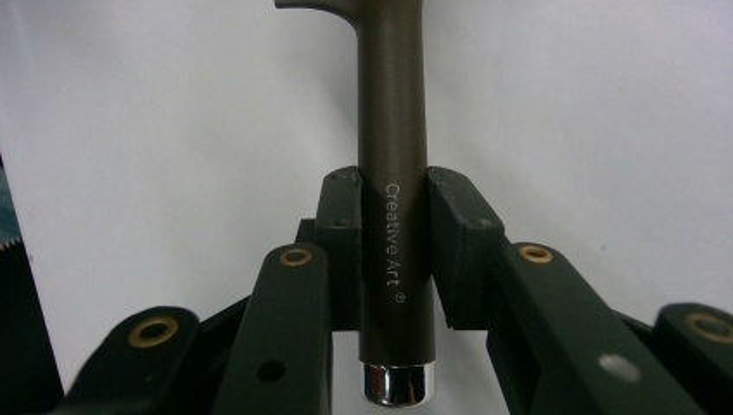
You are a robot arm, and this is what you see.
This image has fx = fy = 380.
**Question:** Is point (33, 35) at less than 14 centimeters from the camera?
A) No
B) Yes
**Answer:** A) No

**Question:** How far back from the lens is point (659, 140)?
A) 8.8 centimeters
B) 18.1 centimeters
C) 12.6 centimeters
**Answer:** C) 12.6 centimeters

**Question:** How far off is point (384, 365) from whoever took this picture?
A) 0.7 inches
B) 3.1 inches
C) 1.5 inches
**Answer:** B) 3.1 inches

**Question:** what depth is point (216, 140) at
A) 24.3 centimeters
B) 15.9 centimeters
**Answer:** B) 15.9 centimeters

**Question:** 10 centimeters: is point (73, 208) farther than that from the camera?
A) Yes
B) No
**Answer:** A) Yes

